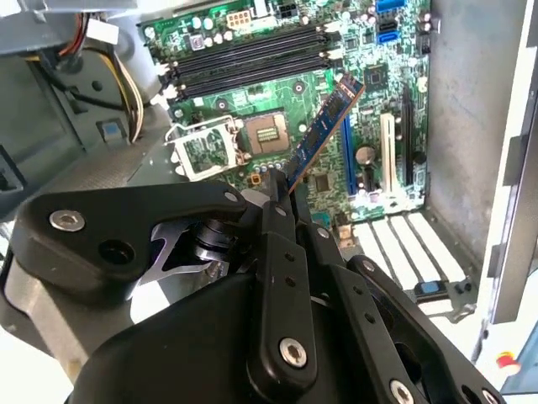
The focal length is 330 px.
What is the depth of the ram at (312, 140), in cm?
14.3
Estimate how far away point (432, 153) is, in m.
0.343
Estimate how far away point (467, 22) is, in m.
0.237
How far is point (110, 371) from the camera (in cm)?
5.2
